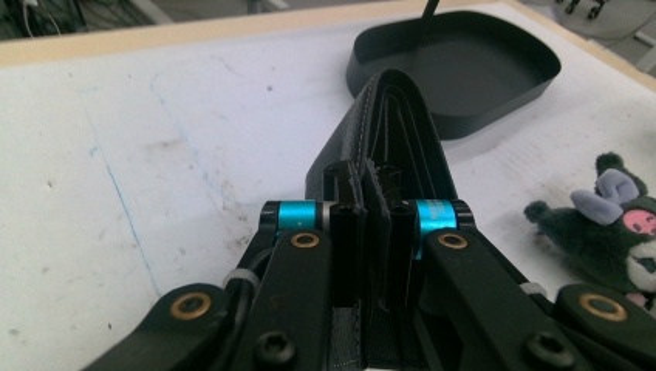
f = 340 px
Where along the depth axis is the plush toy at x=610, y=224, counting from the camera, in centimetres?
22.0 cm
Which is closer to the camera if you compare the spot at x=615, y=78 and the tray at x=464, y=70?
the tray at x=464, y=70
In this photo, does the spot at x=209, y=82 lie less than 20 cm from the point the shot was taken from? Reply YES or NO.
NO
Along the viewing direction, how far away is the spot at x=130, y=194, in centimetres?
21.8 cm
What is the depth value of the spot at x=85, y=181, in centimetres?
21.8 cm
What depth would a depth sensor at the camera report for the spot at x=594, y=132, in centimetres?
37.7 cm
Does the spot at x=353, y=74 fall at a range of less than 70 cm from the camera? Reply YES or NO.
YES
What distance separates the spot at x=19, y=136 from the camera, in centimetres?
23.0 cm
